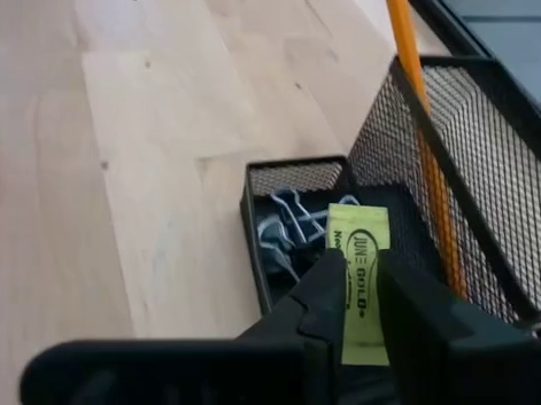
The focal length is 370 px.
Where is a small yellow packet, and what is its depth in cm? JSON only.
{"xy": [362, 278], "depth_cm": 10.4}
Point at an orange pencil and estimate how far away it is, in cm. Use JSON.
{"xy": [408, 55], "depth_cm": 13.9}
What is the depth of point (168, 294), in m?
0.17
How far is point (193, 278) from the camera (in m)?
0.18
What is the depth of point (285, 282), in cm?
16.8
